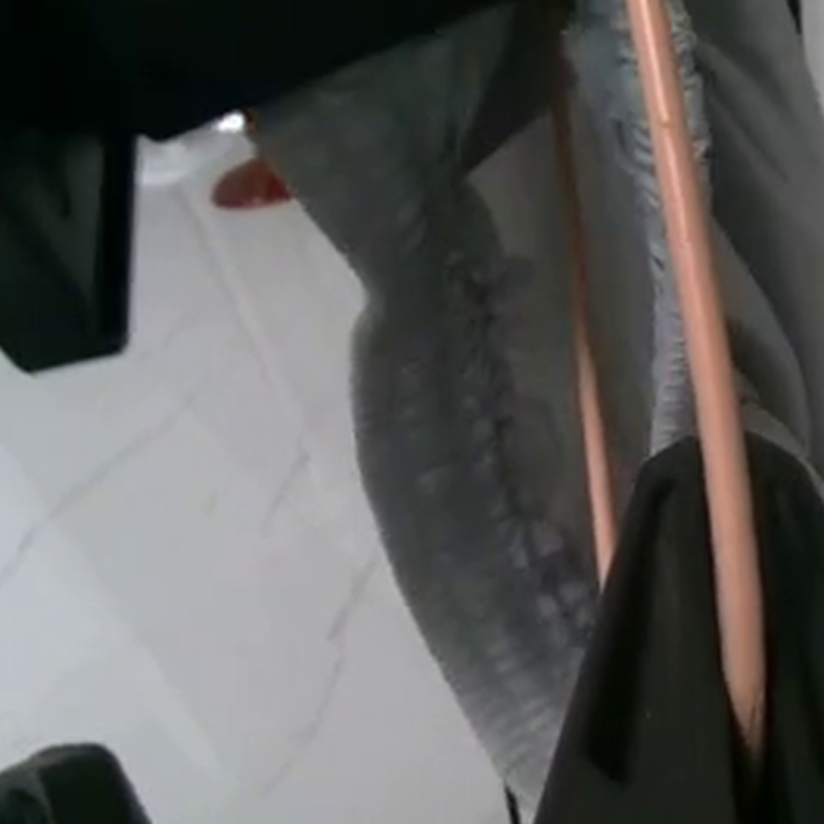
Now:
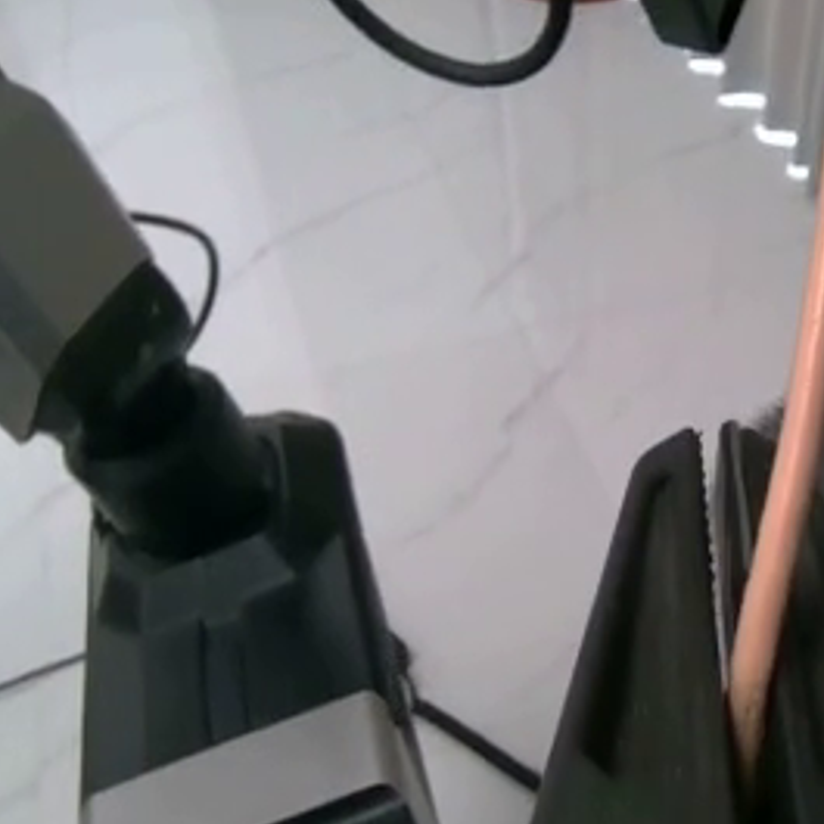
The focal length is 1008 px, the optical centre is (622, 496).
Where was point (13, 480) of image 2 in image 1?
out of view
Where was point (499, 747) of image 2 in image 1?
out of view
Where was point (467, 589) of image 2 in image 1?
[344, 818]
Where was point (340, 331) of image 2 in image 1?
[135, 595]
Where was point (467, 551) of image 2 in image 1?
[333, 779]
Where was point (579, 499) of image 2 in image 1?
[431, 683]
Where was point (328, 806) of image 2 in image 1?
out of view
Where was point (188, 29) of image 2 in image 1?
out of view
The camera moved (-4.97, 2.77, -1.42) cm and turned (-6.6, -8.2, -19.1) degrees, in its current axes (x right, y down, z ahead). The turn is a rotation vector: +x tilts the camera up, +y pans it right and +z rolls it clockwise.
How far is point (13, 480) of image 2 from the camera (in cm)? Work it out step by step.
In image 1: out of view, so can't triangulate
Depth by eye ≈ 153.1 cm
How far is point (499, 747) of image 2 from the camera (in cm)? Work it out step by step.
In image 1: out of view, so can't triangulate
Depth by eye ≈ 122.4 cm
